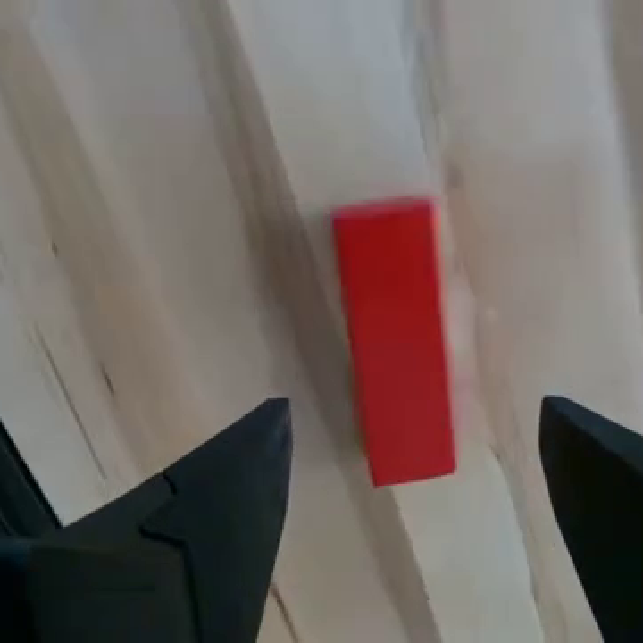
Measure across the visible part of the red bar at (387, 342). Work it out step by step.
True span ≈ 2.6 cm
Edges: (348, 346), (448, 336)
Span in pixels = √((448 − 348)² + (346 − 336)²) = 100 px
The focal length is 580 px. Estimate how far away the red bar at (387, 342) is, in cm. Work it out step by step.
Distance = focal length × true span ÷ span in pixels = 580 × 2.6 ÷ 100 = 15.1 cm
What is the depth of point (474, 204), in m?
0.156
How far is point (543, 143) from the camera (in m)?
0.153
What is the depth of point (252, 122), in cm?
14.2
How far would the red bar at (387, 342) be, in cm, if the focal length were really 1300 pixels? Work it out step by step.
Distance = focal length × true span ÷ span in pixels = 1300 × 2.6 ÷ 100 = 33.8 cm
